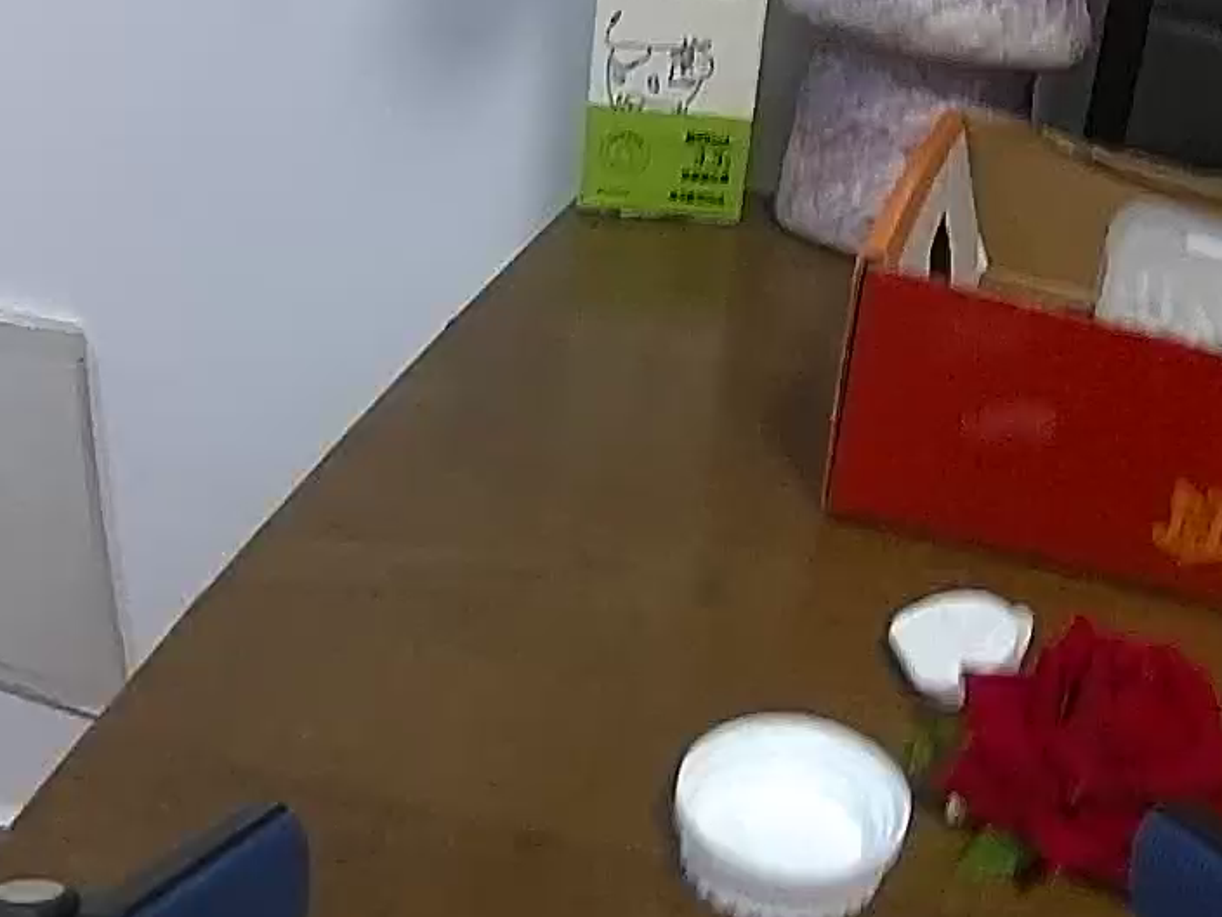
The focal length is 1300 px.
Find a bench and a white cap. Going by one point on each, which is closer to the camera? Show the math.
Bench: at (460, 547), depth ≈ 31.4 cm
White cap: at (790, 820), depth ≈ 22.1 cm
Depths: 22.1 < 31.4
Closer: white cap
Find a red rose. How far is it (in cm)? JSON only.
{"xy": [1094, 747], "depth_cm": 22.8}
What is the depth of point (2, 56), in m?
0.688
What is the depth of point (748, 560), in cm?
32.5
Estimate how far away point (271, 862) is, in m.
0.122
